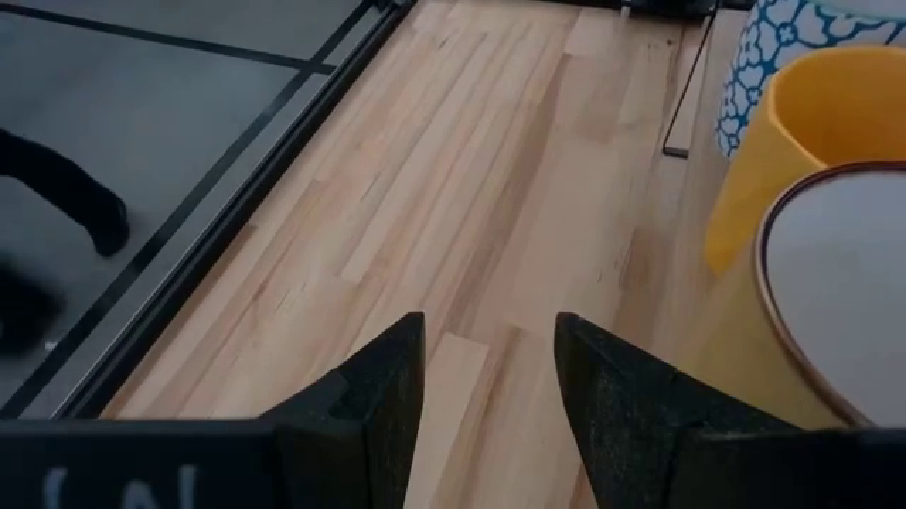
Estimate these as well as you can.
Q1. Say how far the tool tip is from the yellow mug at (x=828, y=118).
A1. 0.205 m

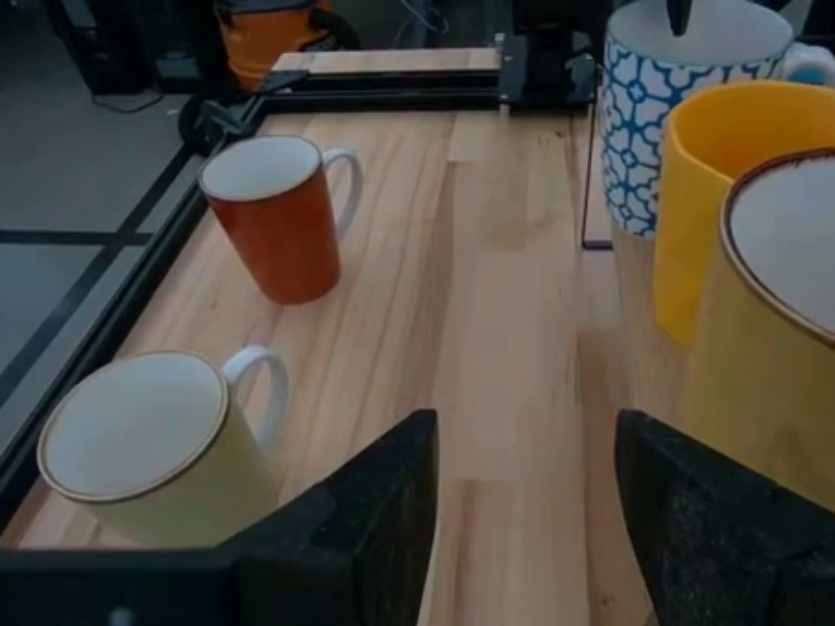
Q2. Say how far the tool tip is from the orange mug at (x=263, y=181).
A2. 0.417 m

